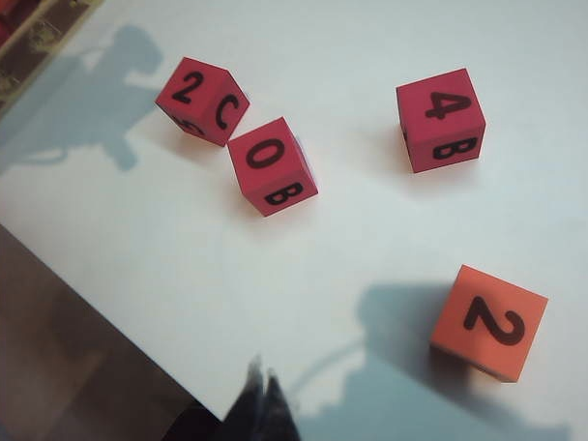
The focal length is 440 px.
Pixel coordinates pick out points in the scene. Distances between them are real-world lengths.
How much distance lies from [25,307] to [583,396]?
4.878 feet

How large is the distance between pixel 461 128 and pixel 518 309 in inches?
4.92

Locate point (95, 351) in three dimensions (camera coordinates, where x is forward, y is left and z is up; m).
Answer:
(1.250, 0.553, -0.365)

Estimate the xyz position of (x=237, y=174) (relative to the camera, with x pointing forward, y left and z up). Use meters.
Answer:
(0.337, 0.043, 0.035)

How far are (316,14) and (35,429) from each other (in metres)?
1.331

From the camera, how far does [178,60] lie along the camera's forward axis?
1.530 feet

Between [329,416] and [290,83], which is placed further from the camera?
[290,83]

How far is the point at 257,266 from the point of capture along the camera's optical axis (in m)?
0.362

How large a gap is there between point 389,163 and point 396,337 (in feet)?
0.451

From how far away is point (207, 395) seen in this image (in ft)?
1.109

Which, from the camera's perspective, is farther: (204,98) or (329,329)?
(204,98)

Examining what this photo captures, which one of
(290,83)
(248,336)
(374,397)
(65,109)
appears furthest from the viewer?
(65,109)

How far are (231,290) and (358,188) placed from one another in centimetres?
13.3

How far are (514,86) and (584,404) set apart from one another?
0.236 meters

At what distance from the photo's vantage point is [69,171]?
456 millimetres

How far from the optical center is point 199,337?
0.355 meters

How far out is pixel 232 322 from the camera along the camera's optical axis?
13.84 inches

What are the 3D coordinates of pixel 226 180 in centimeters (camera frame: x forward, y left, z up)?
(39.9, 6.1, 3.6)

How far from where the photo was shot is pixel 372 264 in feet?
1.099

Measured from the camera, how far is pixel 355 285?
0.333 metres

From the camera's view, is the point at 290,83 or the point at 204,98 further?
the point at 290,83

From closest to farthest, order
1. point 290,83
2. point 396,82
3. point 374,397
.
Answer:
point 374,397 → point 396,82 → point 290,83

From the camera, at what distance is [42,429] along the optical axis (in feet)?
4.012
